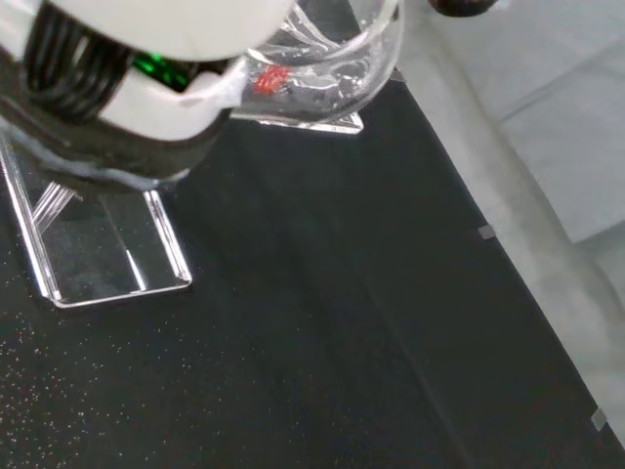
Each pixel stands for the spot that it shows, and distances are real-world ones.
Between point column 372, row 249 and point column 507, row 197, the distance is 0.536 metres.
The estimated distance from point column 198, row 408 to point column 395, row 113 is 0.499 metres.
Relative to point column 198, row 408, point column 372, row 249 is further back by 0.209 metres.
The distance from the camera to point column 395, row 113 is 0.757 metres.
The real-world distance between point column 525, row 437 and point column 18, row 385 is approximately 0.475 metres.
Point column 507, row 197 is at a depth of 1.031 metres.
